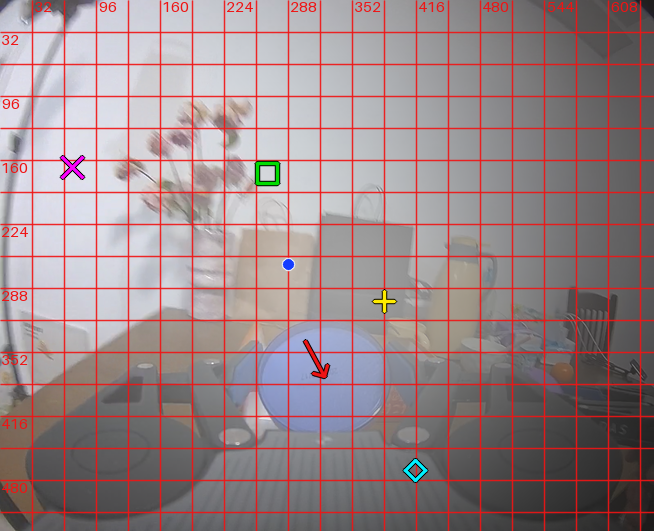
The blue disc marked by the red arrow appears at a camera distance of 0.14 metres.
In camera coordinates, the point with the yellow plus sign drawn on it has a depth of 0.80 metres.
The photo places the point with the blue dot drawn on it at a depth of 0.82 metres.
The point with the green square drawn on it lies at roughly 0.85 metres from the camera.
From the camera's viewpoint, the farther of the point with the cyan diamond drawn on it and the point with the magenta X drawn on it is the point with the magenta X drawn on it.
